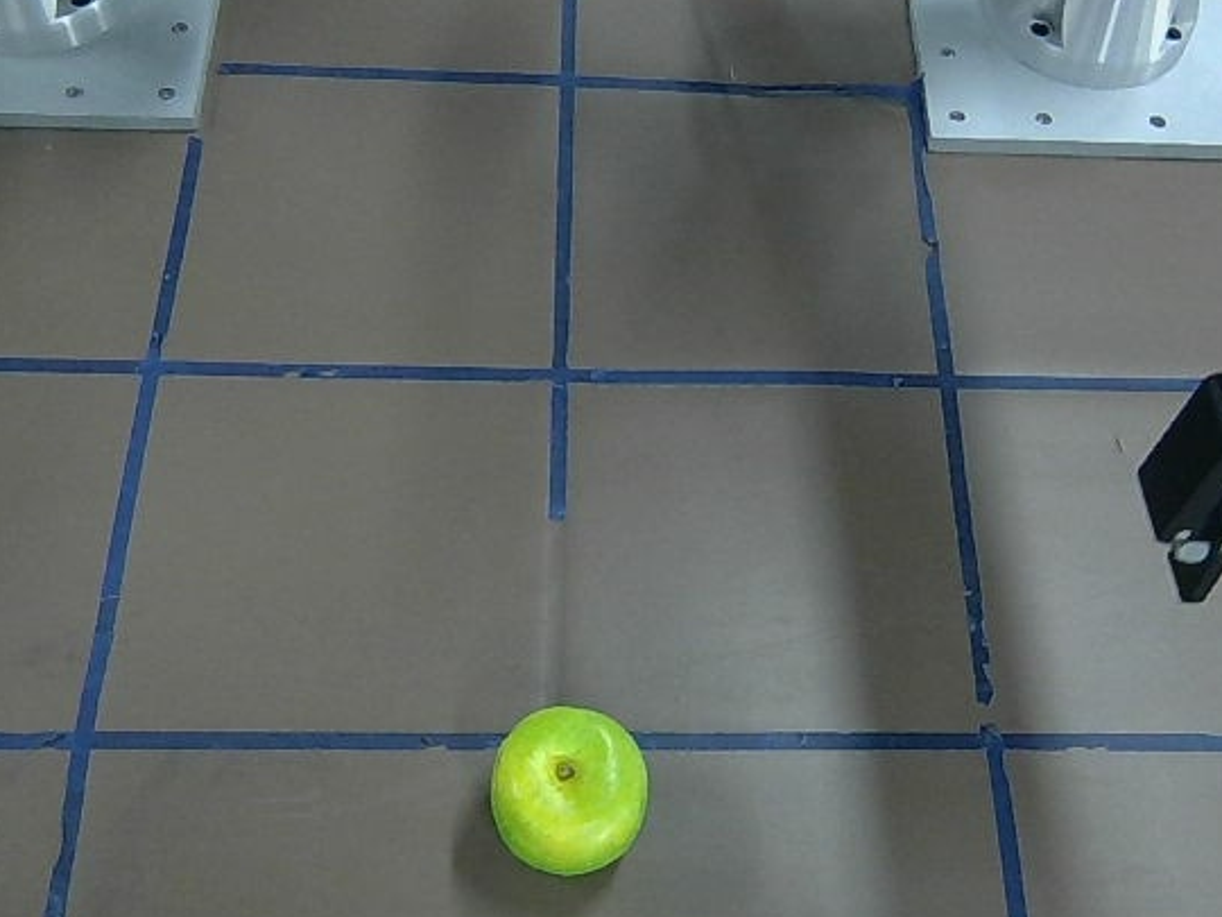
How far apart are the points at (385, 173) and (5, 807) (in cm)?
46.3
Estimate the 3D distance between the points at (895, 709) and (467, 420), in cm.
30.7
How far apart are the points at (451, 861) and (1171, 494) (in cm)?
45.5
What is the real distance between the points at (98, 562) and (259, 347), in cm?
16.7
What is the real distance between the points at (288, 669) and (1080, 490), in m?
0.473
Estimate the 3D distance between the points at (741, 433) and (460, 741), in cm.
25.2
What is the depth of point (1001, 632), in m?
0.898
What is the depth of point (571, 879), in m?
0.810
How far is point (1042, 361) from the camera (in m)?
0.992
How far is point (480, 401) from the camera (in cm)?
95.6
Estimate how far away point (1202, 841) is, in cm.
83.9
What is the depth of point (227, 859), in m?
0.817
